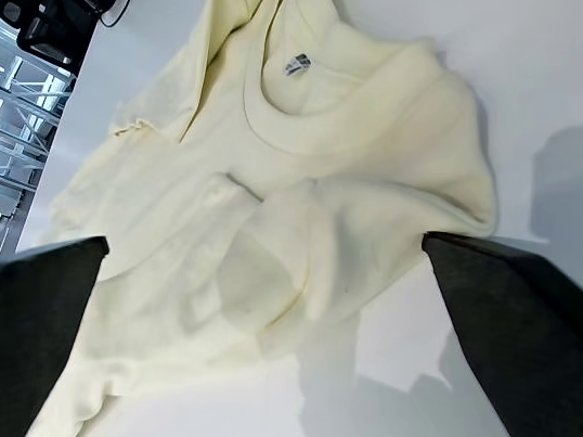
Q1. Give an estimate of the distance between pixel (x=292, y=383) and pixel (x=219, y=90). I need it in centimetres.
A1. 22

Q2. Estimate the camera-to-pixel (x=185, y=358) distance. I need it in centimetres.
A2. 16

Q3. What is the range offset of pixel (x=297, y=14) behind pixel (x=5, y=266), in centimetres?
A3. 15

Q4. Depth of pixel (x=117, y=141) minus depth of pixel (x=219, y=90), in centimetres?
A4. 12

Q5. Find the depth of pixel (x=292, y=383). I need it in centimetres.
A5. 12

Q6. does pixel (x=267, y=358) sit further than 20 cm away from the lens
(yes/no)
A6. No.

